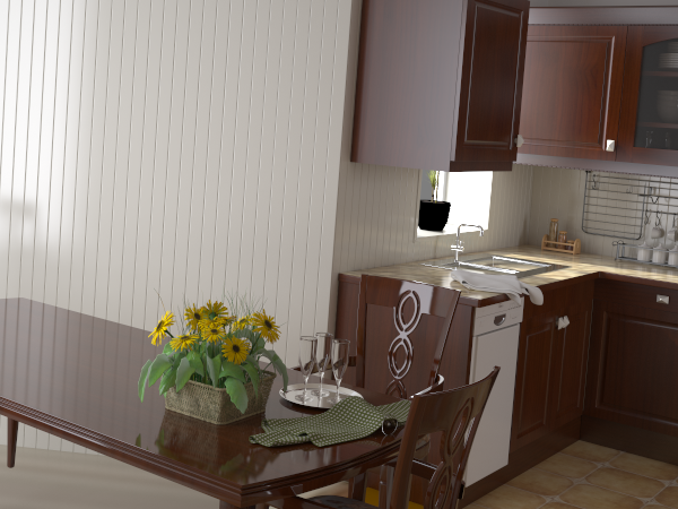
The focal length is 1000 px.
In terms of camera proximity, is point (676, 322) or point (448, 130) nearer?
point (448, 130)

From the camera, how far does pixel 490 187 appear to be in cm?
504

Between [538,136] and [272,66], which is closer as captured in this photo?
[272,66]

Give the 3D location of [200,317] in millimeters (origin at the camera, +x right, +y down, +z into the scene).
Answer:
(-315, 142, 2269)

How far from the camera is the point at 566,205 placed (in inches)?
212

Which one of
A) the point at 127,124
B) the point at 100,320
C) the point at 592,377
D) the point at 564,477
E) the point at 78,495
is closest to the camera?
the point at 100,320

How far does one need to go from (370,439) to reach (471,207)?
121 inches

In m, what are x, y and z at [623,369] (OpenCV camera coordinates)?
(1.28, 0.51, 4.69)

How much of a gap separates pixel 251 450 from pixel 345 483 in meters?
2.09

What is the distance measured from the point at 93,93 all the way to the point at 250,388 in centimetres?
207

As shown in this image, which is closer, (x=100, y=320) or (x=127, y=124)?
(x=100, y=320)

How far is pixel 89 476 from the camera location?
12.6 ft

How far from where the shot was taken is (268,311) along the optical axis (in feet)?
13.1

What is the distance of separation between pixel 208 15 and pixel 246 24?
157 millimetres

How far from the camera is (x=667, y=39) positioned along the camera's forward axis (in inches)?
180

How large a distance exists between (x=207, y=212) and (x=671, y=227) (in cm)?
243

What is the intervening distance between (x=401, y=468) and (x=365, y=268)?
2.28 m

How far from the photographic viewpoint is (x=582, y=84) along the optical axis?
480 cm

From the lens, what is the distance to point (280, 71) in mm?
3856

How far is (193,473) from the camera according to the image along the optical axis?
191 cm

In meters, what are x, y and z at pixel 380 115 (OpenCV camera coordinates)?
(0.16, -0.54, 3.87)

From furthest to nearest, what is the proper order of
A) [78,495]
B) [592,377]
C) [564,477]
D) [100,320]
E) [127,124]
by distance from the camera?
[592,377], [564,477], [127,124], [78,495], [100,320]

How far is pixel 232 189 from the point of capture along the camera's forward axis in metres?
3.92
